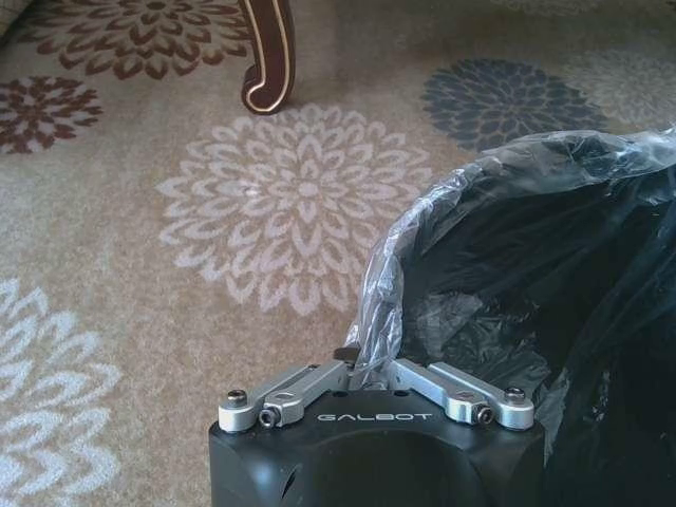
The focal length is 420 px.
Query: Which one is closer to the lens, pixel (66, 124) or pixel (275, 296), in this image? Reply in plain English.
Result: Pixel (275, 296) is closest.
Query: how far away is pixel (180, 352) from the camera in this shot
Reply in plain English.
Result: Around 49.0 cm.
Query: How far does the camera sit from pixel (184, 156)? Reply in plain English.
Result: That's 68.0 cm.
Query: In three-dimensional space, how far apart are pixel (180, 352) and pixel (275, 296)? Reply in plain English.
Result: Close to 13.2 cm.
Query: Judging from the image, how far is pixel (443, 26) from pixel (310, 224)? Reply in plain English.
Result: Best guess: 71.1 cm.
